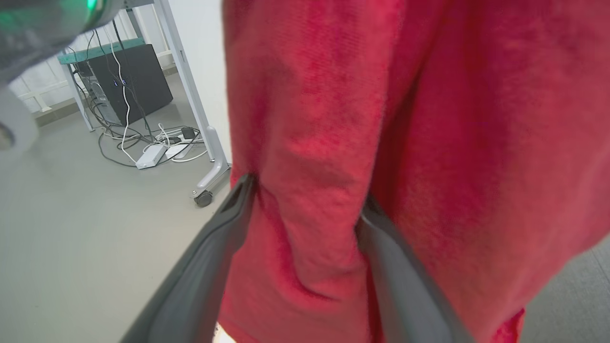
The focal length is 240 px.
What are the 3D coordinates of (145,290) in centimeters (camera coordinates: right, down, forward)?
(-43.0, 32.8, 62.1)

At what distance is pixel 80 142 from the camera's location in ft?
4.854

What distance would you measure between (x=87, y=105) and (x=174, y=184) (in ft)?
4.048

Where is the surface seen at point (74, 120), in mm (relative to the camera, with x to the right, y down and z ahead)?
(-1900, -415, 1853)

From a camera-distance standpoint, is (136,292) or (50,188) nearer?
(136,292)

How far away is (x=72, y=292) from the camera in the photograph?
63.4 centimetres

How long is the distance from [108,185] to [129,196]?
20.1cm

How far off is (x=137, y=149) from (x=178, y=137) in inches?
9.90

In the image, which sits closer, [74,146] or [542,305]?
[542,305]

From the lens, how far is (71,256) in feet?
2.433

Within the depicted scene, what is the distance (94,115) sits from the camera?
5.364 ft

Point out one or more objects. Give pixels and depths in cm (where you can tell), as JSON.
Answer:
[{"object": "clothing", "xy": [310, 143]}, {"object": "black computer case", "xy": [131, 81], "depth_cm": 158.4}]

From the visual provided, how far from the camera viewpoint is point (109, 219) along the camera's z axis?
0.862 metres

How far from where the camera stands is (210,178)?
2.903ft

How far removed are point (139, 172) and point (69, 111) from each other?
164.3 cm

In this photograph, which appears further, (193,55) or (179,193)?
(179,193)

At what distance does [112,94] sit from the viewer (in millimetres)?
1449

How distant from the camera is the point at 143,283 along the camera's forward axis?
64.0 centimetres
